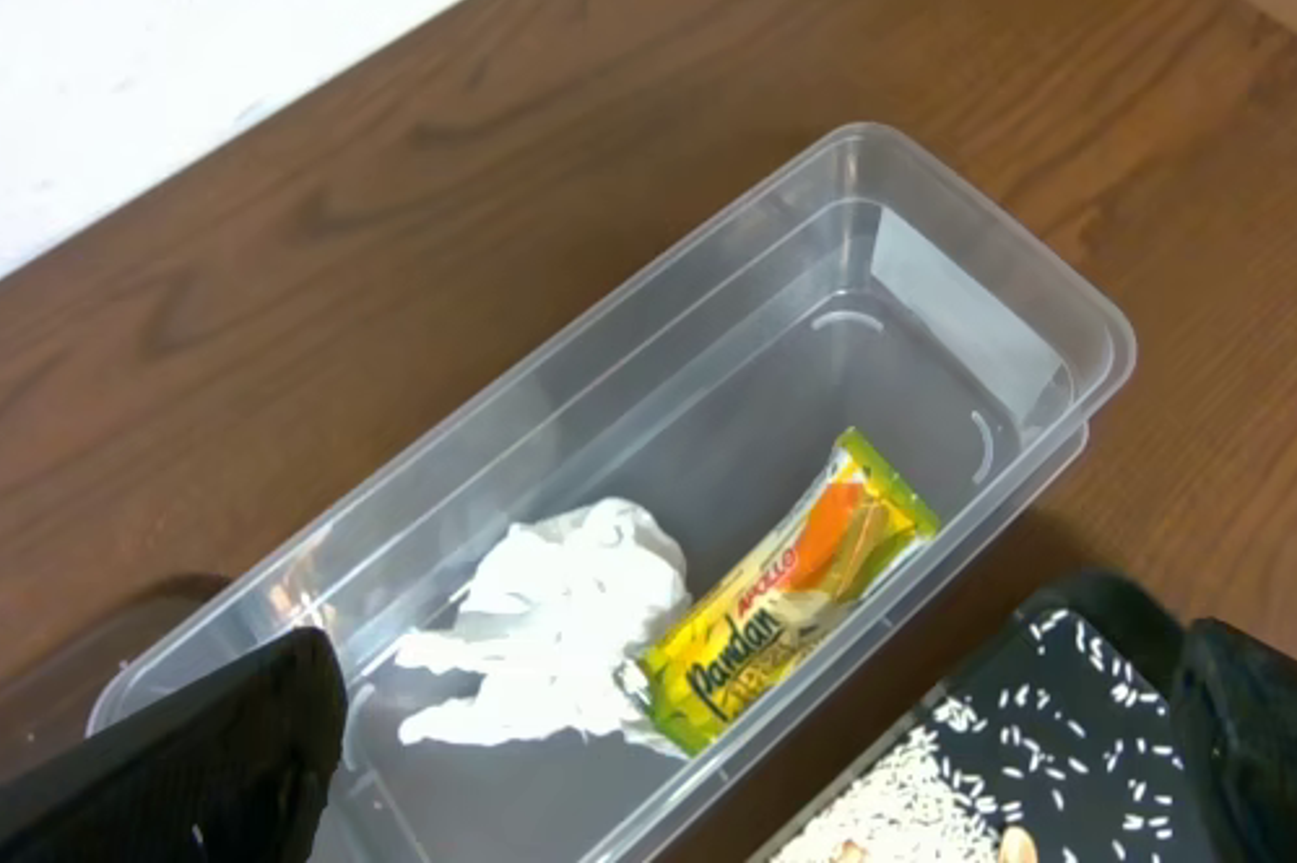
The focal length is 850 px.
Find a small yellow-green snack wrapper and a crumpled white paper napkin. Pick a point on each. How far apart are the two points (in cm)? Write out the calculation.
Small yellow-green snack wrapper: pixel (788, 575), depth ≈ 32.5 cm
Crumpled white paper napkin: pixel (554, 617), depth ≈ 31.6 cm
Gap in the image plane ≈ 8.9 cm
Depth gap = 32.5 - 31.6 = 0.9 cm
Total distance = √(gap in the image plane² + depth gap²) = √(8.9² + 0.9²) = 8.9 cm
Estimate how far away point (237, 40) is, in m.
0.43
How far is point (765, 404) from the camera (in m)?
0.37
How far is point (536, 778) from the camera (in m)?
0.32
